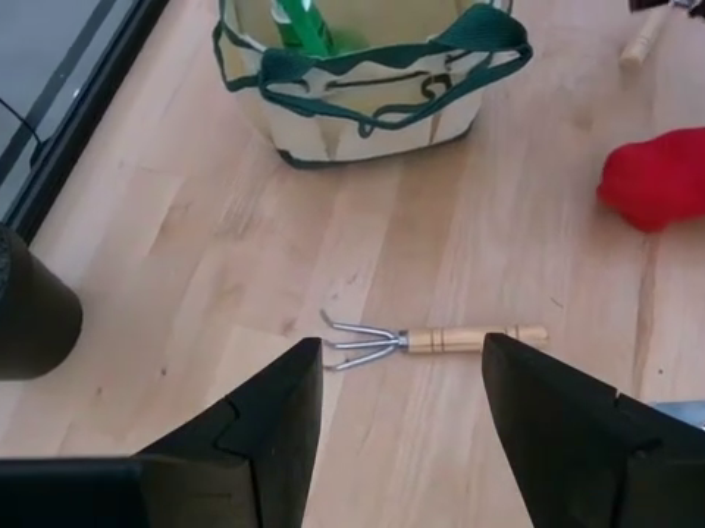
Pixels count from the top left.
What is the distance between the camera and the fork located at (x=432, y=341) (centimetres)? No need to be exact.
About 33 centimetres.
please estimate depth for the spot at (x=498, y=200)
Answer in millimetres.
About 370 millimetres.
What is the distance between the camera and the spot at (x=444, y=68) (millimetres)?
About 266 millimetres.
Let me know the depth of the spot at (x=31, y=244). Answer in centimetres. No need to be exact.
About 41 centimetres.
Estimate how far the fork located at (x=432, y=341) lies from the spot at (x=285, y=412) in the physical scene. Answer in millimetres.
About 267 millimetres.
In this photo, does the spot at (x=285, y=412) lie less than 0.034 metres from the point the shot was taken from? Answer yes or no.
No.
